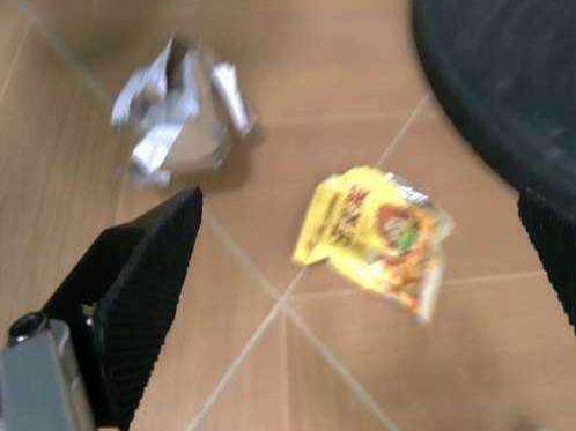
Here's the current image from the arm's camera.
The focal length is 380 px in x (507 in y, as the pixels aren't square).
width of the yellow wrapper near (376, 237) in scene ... 13 centimeters
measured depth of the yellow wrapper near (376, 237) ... 34 centimeters
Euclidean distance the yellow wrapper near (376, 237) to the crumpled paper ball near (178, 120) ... 19 centimeters
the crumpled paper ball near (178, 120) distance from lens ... 30 centimeters
